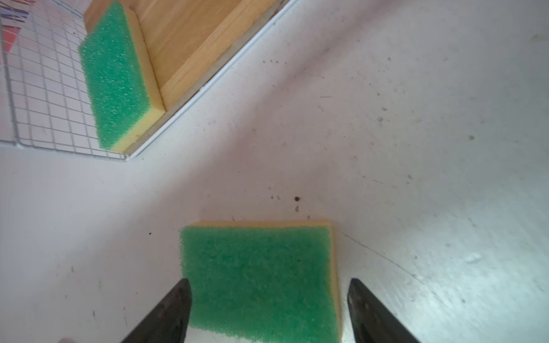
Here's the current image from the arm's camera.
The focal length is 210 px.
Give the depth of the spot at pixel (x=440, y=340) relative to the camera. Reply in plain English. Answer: It's 0.114 m away.
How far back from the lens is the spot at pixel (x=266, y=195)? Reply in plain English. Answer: 0.157 m from the camera.
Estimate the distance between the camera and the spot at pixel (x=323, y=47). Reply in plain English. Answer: 0.146 m or so.
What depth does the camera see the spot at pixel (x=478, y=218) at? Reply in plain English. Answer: I'd estimate 0.111 m.
